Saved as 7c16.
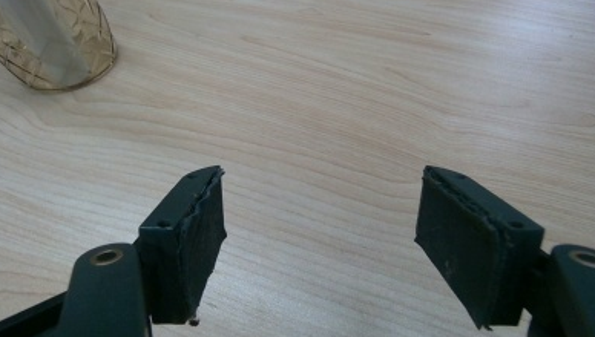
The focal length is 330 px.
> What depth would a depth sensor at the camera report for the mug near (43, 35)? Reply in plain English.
The estimated depth of the mug near (43, 35) from the camera is 0.198 meters.
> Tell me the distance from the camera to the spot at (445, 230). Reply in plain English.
From where the picture was taken, the spot at (445, 230) is about 0.088 meters away.
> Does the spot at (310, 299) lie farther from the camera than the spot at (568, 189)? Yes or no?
no
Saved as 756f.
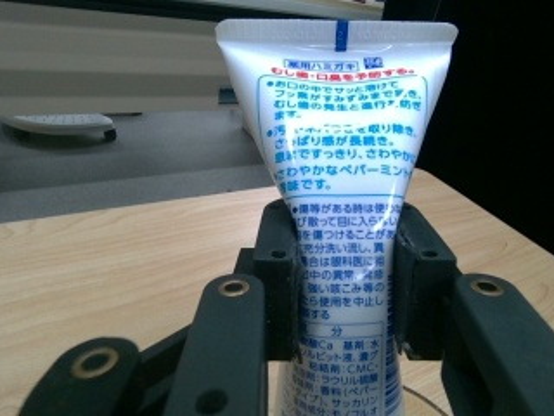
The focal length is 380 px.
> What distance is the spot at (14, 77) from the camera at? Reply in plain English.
The depth of the spot at (14, 77) is 1.057 meters.
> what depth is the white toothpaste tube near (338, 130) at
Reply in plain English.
The white toothpaste tube near (338, 130) appears at a camera distance of 0.090 meters.
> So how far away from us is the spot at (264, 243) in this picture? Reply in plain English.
Relative to the camera, the spot at (264, 243) sits at a depth of 0.083 meters.
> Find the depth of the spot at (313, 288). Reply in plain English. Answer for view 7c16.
The picture puts the spot at (313, 288) at a depth of 0.151 meters.
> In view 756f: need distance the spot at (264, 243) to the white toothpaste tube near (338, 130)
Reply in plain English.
The segment joining the spot at (264, 243) and the white toothpaste tube near (338, 130) has a length of 0.032 meters.
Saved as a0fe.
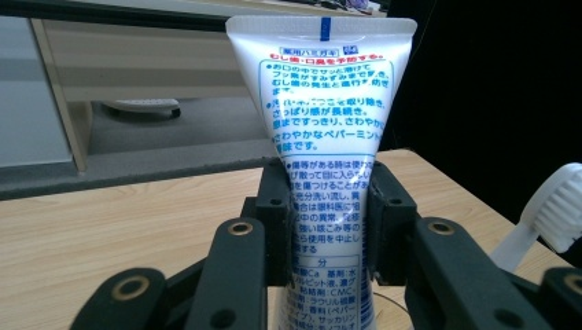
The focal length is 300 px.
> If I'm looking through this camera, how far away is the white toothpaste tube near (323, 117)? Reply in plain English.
The camera is separated from the white toothpaste tube near (323, 117) by 0.091 meters.
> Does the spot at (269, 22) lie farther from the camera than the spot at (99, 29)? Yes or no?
no
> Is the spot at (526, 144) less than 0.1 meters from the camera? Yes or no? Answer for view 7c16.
no
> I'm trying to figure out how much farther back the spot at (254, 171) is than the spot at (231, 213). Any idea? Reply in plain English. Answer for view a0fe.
The additional distance from the camera to the spot at (254, 171), beyond the spot at (231, 213), is 0.084 meters.
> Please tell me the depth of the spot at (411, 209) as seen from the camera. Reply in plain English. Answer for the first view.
The picture puts the spot at (411, 209) at a depth of 0.175 meters.
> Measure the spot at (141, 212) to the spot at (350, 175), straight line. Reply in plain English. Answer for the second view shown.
A straight line from the spot at (141, 212) to the spot at (350, 175) would be 0.320 meters long.
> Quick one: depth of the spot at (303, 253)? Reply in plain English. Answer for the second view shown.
The distance from the camera to the spot at (303, 253) is 0.087 meters.
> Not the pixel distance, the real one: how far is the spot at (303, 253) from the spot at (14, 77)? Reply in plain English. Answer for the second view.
The 3D distance between the spot at (303, 253) and the spot at (14, 77) comes to 1.261 meters.
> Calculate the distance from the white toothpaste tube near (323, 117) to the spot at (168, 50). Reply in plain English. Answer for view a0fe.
In the real scene, the white toothpaste tube near (323, 117) and the spot at (168, 50) are separated by 1.244 meters, point to point.
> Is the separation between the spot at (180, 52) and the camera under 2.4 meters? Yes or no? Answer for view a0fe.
yes
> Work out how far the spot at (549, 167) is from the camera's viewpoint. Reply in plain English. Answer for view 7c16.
The distance from the camera to the spot at (549, 167) is 0.193 meters.
